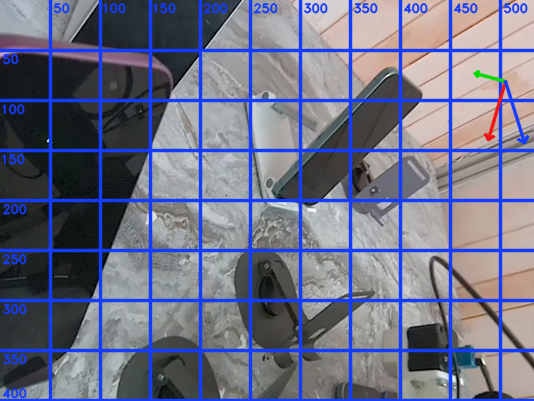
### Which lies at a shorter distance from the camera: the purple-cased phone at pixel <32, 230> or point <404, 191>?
Closer: the purple-cased phone at pixel <32, 230>

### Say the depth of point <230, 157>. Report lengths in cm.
It's 45.0 cm away.

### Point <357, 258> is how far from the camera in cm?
57.6 cm, roughly.

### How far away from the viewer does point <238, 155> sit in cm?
46.1 cm from the camera.

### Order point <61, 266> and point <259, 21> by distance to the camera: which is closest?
It looks like point <61, 266> is nearer.

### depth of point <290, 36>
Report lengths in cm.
Roughly 62.6 cm from the viewpoint.

